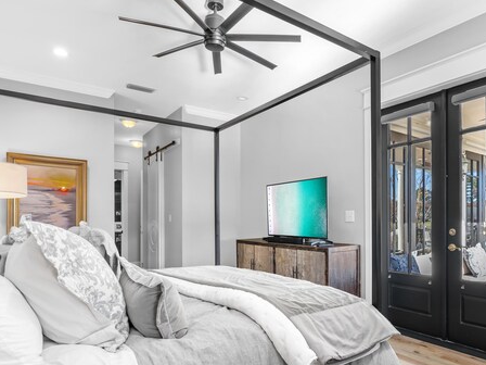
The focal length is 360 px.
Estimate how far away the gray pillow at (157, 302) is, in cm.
128.9
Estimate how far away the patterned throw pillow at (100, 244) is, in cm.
148.8
